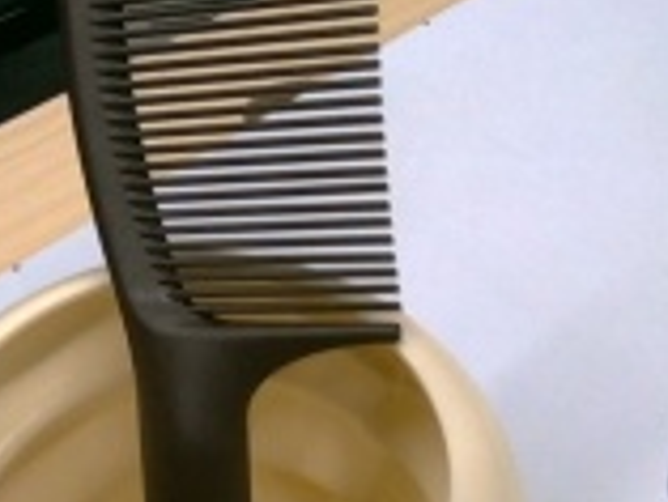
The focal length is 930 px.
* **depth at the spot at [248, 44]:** 11 centimetres
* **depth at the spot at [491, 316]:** 29 centimetres
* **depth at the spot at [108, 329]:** 17 centimetres
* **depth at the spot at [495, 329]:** 28 centimetres
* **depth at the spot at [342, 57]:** 11 centimetres
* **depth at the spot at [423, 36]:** 40 centimetres
